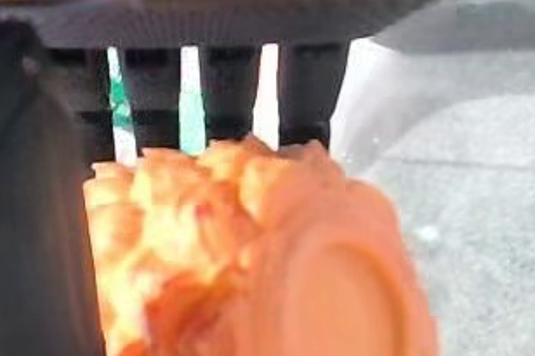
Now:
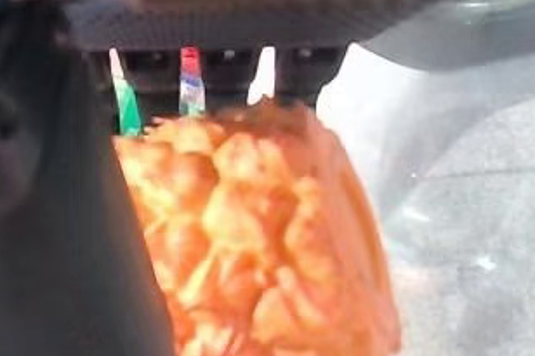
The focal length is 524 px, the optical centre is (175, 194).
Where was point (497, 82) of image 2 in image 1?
[461, 75]
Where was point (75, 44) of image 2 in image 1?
on the gripper
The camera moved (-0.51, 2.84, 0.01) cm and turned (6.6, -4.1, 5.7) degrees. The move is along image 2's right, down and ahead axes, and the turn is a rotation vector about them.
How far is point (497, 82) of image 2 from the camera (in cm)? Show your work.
In image 1: (461, 75)
Lens distortion: small
Without the rotation = (461, 75) rotated by (-6.6, 4.1, -5.7) degrees = (494, 103)
Disparity in y = 103 - 82 = 21 px
Pixels from centre = 103 - 194 = -91 px
Depth = (focal length × move down - pixels from centre × move ahead) / disparity = (524 × 2.84 - (-91) × 0.01) / 21 = (1488.16 - (-0.91)) / 21 = 1489.07 / 21 = 70.9 cm
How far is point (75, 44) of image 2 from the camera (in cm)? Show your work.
In image 1: it moves with the camera, so can't triangulate
Estimated depth ≈ 6.6 cm
